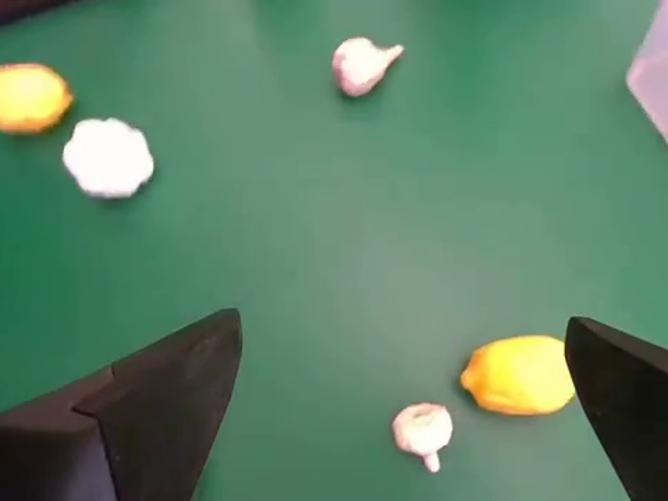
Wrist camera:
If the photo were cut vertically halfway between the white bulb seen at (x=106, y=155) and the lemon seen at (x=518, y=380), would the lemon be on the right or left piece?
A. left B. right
B
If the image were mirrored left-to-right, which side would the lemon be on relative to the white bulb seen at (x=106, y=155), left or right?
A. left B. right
A
